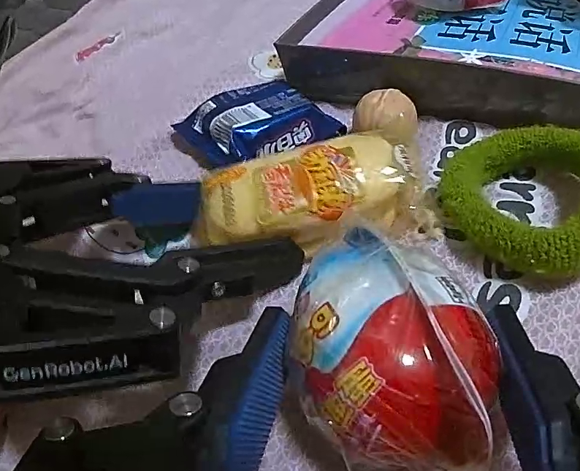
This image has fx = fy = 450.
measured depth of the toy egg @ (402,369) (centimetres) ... 8.6
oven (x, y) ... oven not found
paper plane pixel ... not in the image
